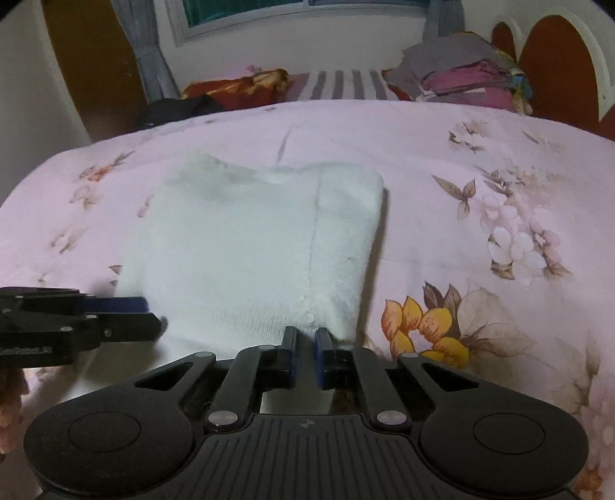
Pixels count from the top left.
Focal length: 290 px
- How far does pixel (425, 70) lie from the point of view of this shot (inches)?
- 39.6 in
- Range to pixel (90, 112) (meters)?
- 1.625 m
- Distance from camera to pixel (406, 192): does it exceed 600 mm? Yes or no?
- no
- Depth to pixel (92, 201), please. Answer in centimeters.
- 33.3 cm
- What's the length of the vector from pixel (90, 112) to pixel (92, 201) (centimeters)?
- 232.7 cm
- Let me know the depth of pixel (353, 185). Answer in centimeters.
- 20.8 cm
